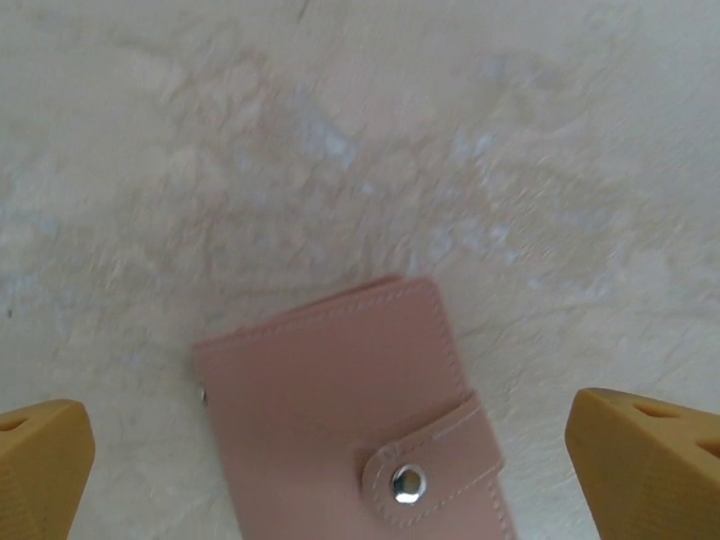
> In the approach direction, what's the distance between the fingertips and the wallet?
3.3 cm
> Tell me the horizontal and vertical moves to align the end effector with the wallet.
right 0.6 cm, then down 3.7 cm
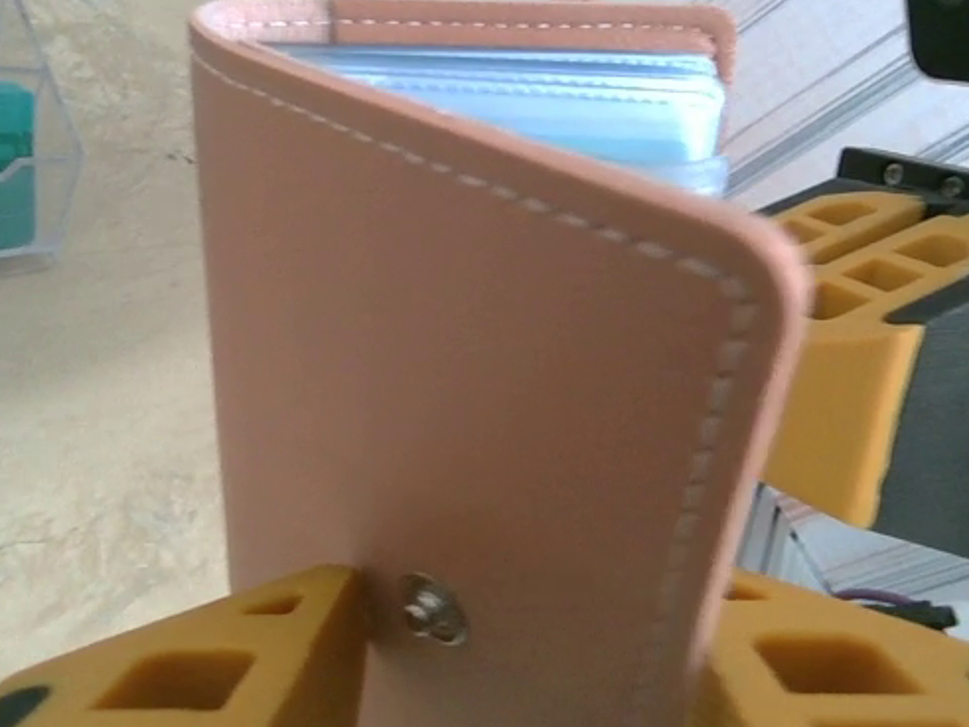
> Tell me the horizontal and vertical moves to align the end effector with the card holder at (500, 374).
right 0.0 cm, then up 3.8 cm
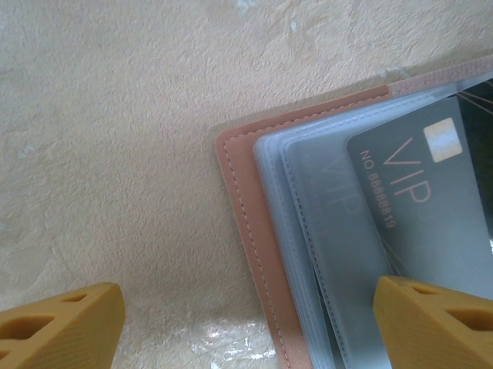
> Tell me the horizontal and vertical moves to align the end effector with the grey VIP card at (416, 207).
right 5.2 cm, then up 2.5 cm
